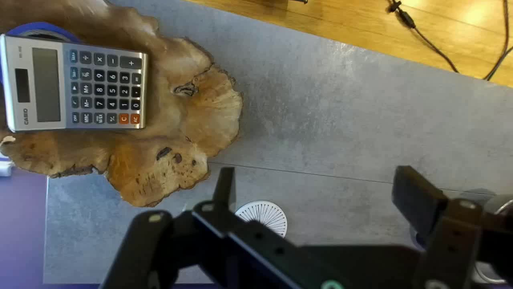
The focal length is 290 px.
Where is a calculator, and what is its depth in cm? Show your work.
Location: (75, 83)
Opposite edges: (74, 43), (74, 128)
Span in pixels = 128 - 43 = 85 px
Actual span ≈ 10.0 cm
Distance from the camera = focal length · actual span / span in pixels = 290 · 10.0 / 85 = 34.1 cm
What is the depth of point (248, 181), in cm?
49.2
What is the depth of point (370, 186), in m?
0.550
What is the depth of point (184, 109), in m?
0.414
